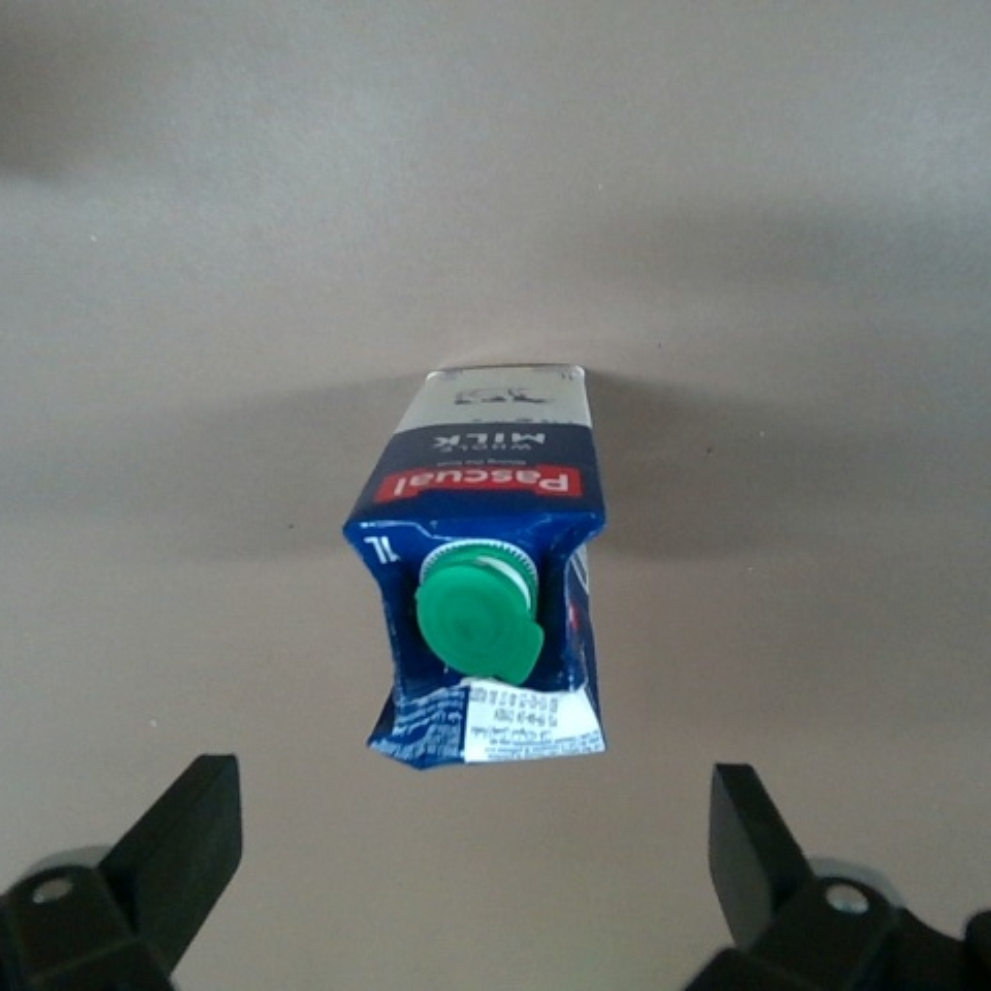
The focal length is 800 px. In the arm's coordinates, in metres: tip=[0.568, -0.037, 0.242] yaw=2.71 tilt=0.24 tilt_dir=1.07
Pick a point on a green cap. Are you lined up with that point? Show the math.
Green cap: pixel (475, 599)
Where the gripper would land: (489, 681)
Offset right in the picture ≈ -0.002 m
Offset up in the picture ≈ 0.026 m
Picture right, in the arm's axes = (cos(yaw), sin(yaw)) = (cos(2.71), sin(2.71)) = (-0.908, 0.418)
Picture up, in the arm's axes = (-sin(yaw), cos(yaw)) = (-0.418, -0.908)
Move = offset right · picture right + offset up · picture up = -0.002 · (-0.908, 0.418) + 0.026 · (-0.418, -0.908) = (-0.009, -0.024) m
Goal = tip + move = (0.568, -0.037) + (-0.009, -0.024) = (0.559, -0.061) m
Length of the move = √((-0.009)² + (-0.024)²) = 0.026 m
Lined up (within 0.02 m)? 0.026 ≥ 0.02, so no
